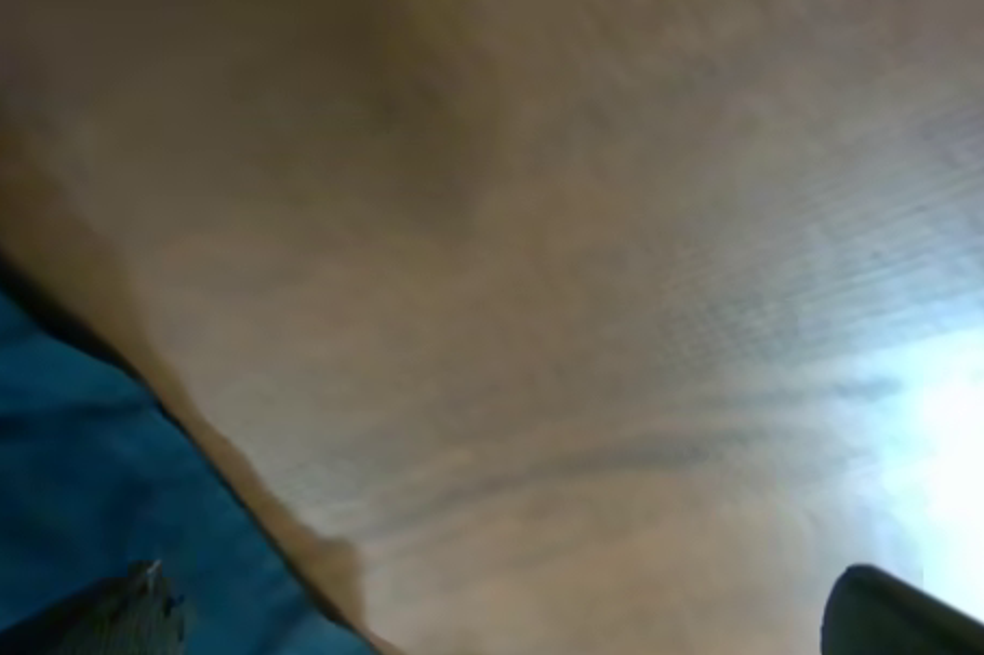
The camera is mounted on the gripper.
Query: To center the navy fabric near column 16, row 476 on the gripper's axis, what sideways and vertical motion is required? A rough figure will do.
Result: Go 6 inches left and 2 inches down.
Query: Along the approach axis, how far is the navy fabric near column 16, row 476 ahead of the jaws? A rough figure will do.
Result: 4 inches more.
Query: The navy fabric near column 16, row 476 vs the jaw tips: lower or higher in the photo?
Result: The navy fabric near column 16, row 476 is higher in the photo.
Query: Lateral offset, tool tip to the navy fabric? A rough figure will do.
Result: Best guess: 6 inches left.
